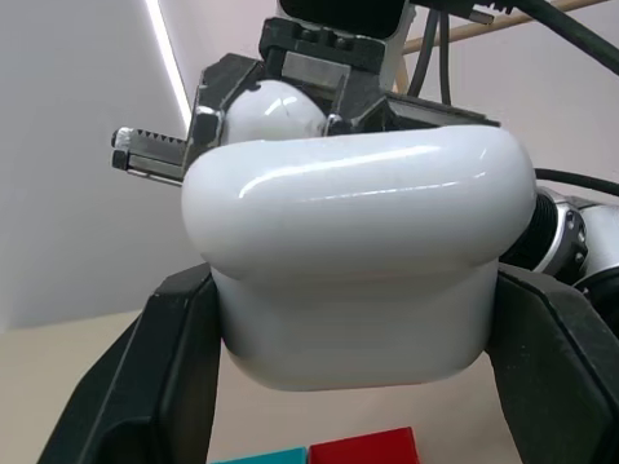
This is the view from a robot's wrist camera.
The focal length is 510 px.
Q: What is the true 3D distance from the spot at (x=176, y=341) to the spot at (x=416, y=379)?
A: Going straight from the spot at (x=176, y=341) to the spot at (x=416, y=379) covers 1.8 in.
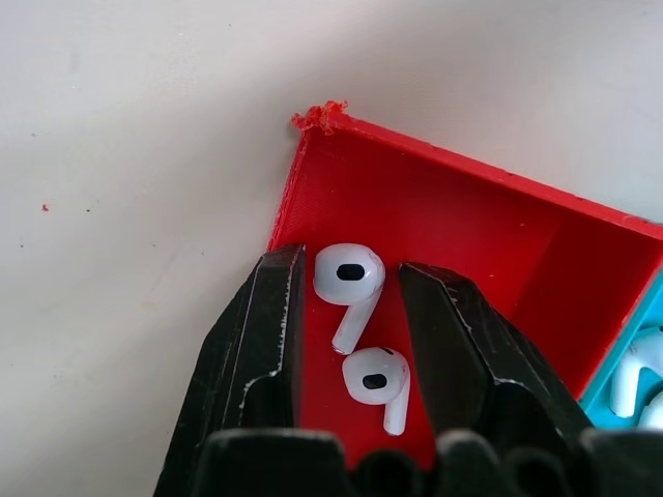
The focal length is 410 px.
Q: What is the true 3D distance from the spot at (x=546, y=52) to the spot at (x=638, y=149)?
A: Going straight from the spot at (x=546, y=52) to the spot at (x=638, y=149) covers 1.3 in.
